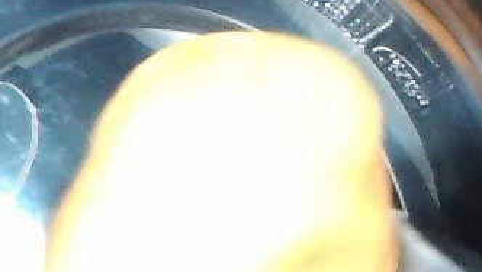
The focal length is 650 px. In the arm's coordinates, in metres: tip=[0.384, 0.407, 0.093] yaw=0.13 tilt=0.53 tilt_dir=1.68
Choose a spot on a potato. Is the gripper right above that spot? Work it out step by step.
Potato: pixel (221, 239)
Where the gripper would land: (173, 225)
Error right in the picture ≈ 0.006 m
Error up in the picture ≈ -0.001 m
Picture right, in the arm's axes = (cos(yaw), sin(yaw)) = (cos(0.13), sin(0.13)) = (0.992, 0.130)
Picture up, in the arm's axes = (-sin(yaw), cos(yaw)) = (-0.130, 0.992)
Move = error right × picture right + error up × picture up = 0.006 × (0.992, 0.130) + (-0.001) × (-0.130, 0.992) = (0.006, 0.000) m
New position = tip + move = (0.384, 0.407) + (0.006, 0.000) = (0.390, 0.407) m
Length of the move = √(0.006² + 0.000²) = 0.006 m
Lined up (within 0.02 m)? 0.006 < 0.02, so yes
